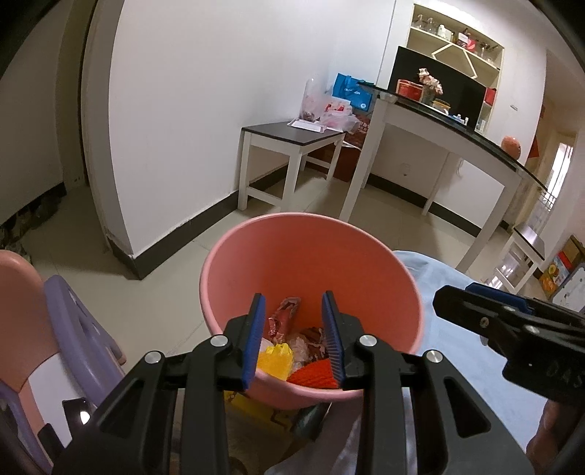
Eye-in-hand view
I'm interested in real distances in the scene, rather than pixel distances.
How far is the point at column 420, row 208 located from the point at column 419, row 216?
approx. 0.19 metres
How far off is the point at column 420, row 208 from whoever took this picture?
approx. 1.77 metres
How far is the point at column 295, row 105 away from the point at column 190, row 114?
approx. 0.89 metres
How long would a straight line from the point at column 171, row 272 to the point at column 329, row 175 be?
approx. 1.39 metres
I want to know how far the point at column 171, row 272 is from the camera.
approx. 0.78 metres
